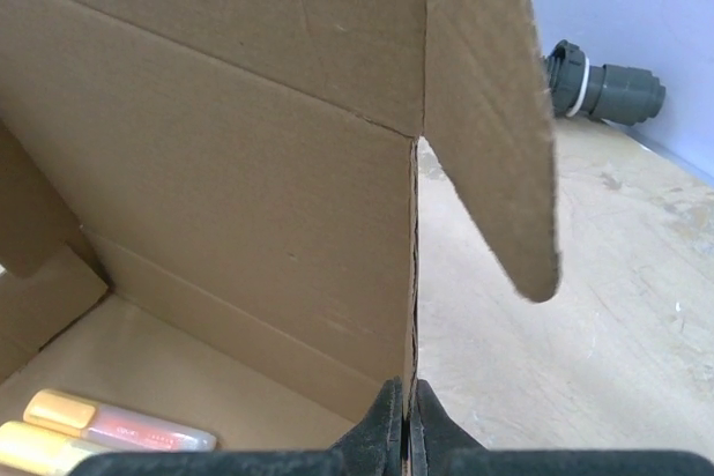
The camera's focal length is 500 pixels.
sideways move to the yellow highlighter located at <28, 447> (cm): left: 21.7
the orange highlighter located at <117, 428> left-right relation to gripper: left
TCP advance needed to reach the cardboard located at <181, 133> (cm): 7.2
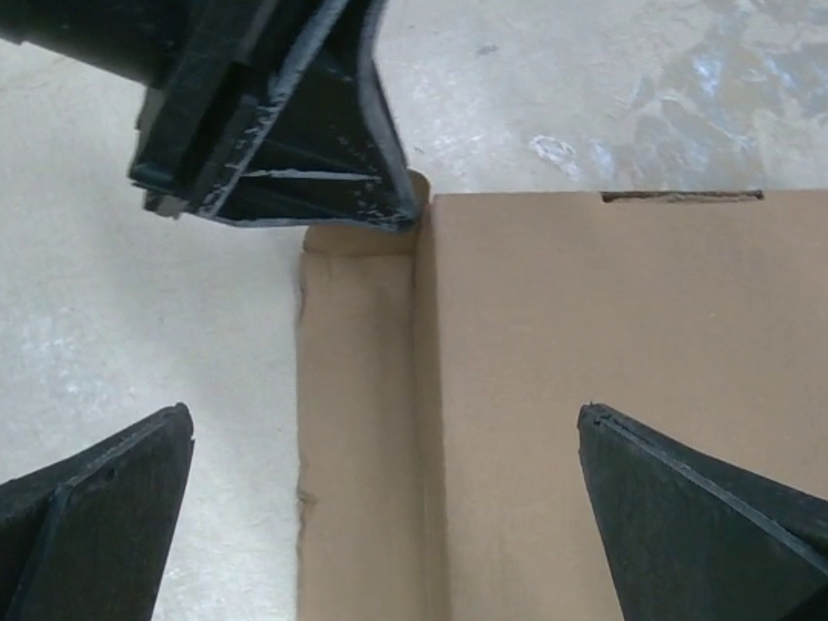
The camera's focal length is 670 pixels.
sideways move to the cardboard located at <732, 313> (cm): right: 11.9
TCP advance needed to reach the cardboard located at <732, 313> (cm): 6.7
